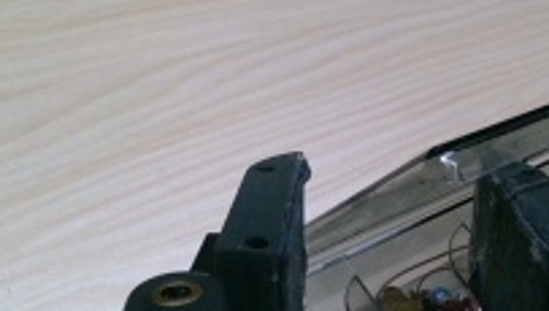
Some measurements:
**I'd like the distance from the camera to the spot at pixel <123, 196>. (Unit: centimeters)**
Its depth is about 25.6 cm.

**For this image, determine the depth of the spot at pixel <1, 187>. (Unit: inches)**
About 9.8 in from the camera.

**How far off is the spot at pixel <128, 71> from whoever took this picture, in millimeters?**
It's roughly 307 mm from the lens.

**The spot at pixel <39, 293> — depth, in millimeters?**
I'd estimate 222 mm.

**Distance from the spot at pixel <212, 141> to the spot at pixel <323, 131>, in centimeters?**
Roughly 5.7 cm.

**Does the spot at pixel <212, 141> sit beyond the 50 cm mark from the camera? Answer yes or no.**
No.

